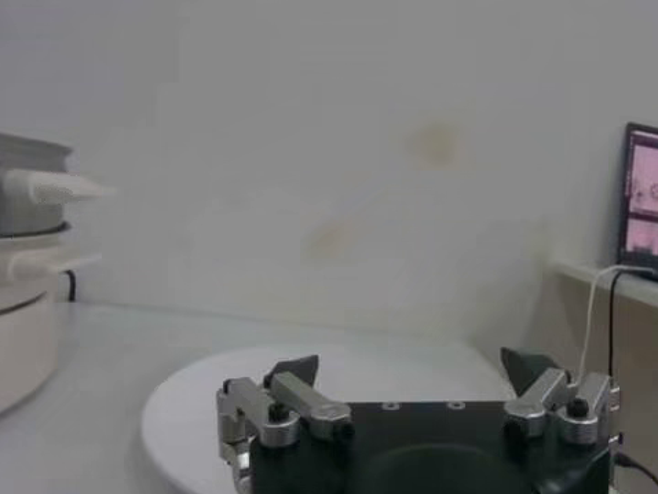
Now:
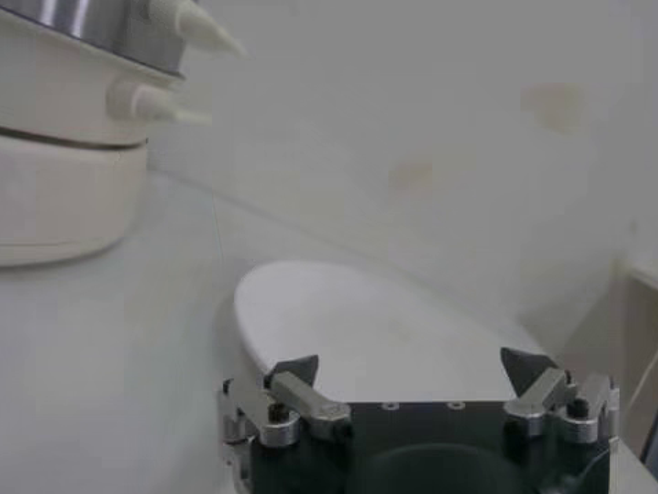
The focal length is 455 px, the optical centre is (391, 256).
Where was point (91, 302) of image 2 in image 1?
[11, 450]
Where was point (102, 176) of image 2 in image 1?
[2, 337]
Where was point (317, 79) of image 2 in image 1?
[216, 180]
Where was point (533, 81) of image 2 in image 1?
[409, 128]
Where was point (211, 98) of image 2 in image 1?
[125, 224]
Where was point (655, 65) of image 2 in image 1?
[512, 84]
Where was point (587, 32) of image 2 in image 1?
[442, 74]
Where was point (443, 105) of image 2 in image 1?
[336, 171]
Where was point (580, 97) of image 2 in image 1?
[455, 129]
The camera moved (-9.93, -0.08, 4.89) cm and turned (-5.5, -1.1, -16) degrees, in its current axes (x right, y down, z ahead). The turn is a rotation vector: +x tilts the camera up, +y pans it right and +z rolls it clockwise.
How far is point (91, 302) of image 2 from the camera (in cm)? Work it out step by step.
Match in image 1: (11, 450)
Lens distortion: small
Corrected for the turn = (11, 450) rotated by (5.5, 1.1, 16) degrees = (3, 293)
Parallax in x = 3 - 91 = -88 px
Pixels from centre = 3 - 391 = -388 px
Depth = (focal length * move right - pixels from centre * move ahead) / parallax = (455 * (-9.93) - (-388) * 4.89) / (-88) = (-4518.15 - (-1897.32)) / (-88) = -2620.83 / (-88) = 29.8 cm
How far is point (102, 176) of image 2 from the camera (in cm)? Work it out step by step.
Match in image 1: (2, 337)
Lens distortion: small
Corrected for the turn = (2, 337) rotated by (5.5, 1.1, 16) degrees = (16, 185)
Parallax in x = 16 - 102 = -86 px
Pixels from centre = 16 - 391 = -375 px
Depth = (focal length * move right - pixels from centre * move ahead) / parallax = (455 * (-9.93) - (-375) * 4.89) / (-86) = (-4518.15 - (-1833.75)) / (-86) = -2684.4 / (-86) = 31.2 cm
